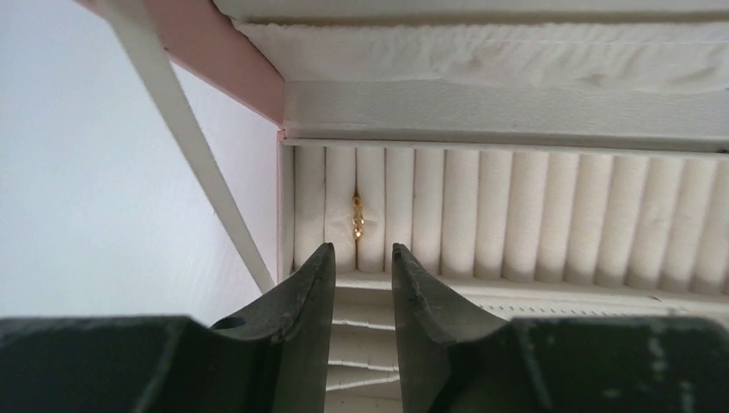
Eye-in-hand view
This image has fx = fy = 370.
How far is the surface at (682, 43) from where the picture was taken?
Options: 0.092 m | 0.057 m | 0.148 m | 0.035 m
0.092 m

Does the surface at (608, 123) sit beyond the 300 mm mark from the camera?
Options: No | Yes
No

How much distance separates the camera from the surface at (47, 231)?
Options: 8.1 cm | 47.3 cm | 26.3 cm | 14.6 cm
26.3 cm

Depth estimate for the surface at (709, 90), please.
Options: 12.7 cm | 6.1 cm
12.7 cm

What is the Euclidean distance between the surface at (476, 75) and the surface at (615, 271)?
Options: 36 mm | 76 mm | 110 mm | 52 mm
110 mm

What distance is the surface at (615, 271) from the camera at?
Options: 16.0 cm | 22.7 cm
16.0 cm

